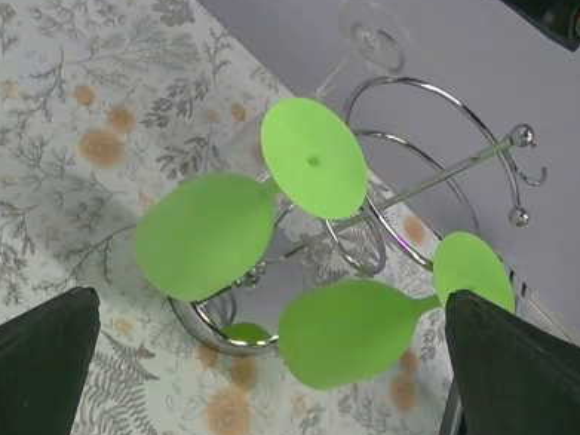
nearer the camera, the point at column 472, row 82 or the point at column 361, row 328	point at column 361, row 328
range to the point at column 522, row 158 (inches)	28.3
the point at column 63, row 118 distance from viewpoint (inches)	20.3
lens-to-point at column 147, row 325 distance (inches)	19.2
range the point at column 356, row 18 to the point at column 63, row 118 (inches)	10.8
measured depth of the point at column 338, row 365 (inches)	17.2
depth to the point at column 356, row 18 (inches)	16.5
